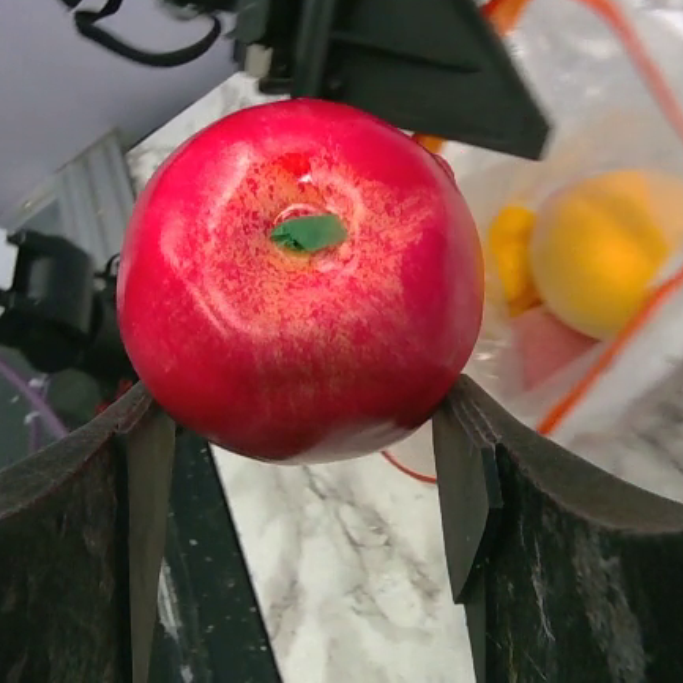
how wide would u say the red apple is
0.068m
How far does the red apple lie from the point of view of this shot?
0.104m
